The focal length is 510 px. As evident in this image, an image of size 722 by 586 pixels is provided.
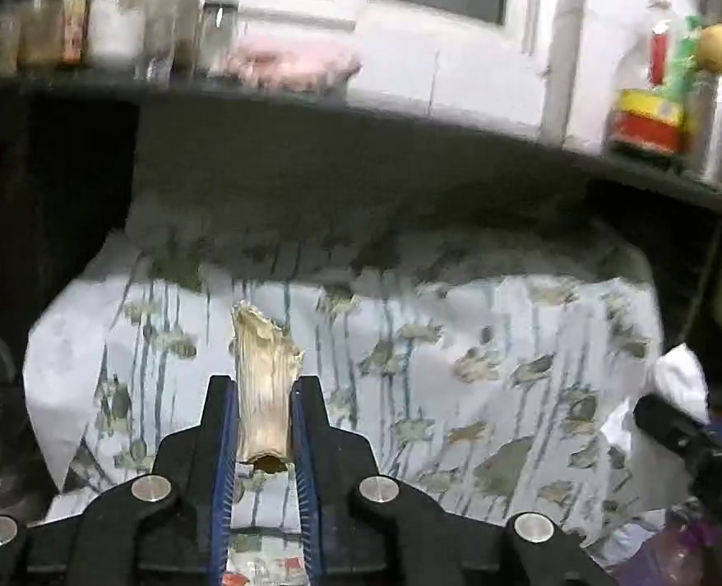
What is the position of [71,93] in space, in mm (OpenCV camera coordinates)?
(-221, -157, 326)

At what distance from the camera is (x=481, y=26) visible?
0.78 metres

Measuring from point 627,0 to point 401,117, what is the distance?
0.60m

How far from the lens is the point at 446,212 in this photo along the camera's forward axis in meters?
0.70

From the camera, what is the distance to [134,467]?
44.5 cm

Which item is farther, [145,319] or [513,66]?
[513,66]

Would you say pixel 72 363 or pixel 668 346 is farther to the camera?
pixel 668 346

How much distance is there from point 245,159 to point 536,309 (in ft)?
1.52

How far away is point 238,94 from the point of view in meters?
0.35

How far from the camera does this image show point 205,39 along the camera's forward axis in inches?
26.71

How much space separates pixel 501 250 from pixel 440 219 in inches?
5.68

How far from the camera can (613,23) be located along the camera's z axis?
658 millimetres

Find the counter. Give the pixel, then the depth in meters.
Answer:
[401, 113], 0.369 meters

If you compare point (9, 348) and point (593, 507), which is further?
point (593, 507)

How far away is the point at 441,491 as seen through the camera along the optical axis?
49.0cm

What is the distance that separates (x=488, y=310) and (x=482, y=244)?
126 millimetres

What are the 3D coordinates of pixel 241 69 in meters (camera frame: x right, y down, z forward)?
(-0.134, -0.263, 0.542)

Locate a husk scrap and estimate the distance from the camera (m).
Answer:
(264, 388), 0.123 m

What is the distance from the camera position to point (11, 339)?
441 millimetres
